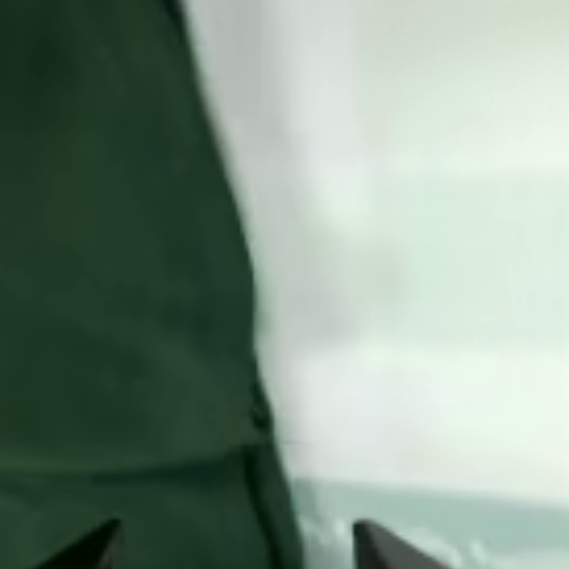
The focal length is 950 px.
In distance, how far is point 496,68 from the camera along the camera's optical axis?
186mm

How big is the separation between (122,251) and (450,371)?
0.084 meters

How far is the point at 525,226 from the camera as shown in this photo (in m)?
0.200

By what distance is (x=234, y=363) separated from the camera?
0.799 feet

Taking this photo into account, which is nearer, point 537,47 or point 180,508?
point 537,47

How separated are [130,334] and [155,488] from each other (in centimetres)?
4.9

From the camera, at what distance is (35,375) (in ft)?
0.836

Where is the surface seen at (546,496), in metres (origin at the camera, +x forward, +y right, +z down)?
(0.232, 0.063, 0.051)

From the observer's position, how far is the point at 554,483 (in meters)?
0.229

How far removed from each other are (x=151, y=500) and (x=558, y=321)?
0.405 ft

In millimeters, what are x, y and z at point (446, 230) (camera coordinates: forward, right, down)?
(206, 34, -11)

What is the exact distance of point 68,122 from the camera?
222mm

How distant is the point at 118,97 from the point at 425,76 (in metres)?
0.069

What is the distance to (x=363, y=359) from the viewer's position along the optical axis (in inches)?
9.11

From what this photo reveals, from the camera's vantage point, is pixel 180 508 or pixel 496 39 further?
pixel 180 508

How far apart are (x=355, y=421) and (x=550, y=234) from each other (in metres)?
0.071

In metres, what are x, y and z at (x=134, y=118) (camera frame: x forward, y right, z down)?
(0.218, -0.034, -0.038)

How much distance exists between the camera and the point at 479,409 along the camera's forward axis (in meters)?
0.226

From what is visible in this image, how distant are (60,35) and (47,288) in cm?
6.5

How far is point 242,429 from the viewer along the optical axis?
0.251 m
